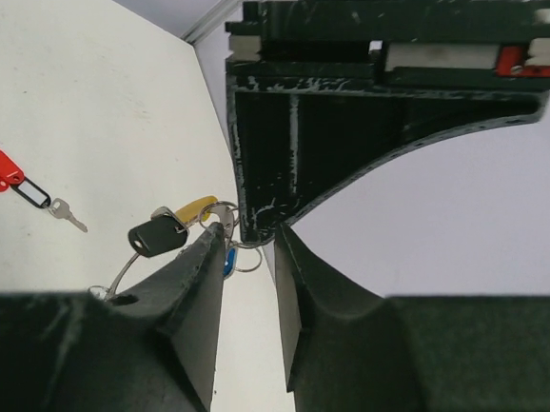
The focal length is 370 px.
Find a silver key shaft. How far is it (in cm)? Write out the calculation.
Pixel: (58, 207)
Edges: (51, 203), (87, 229)
Apparent size = √((87 − 51)² + (229 − 203)²) = 44 px
Real size ≈ 5.1 cm
Depth = focal length × real size / apparent size = 370 × 5.1 / 44 = 42.9 cm
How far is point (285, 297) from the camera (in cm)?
10.4
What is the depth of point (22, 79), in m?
0.474
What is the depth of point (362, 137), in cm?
13.1
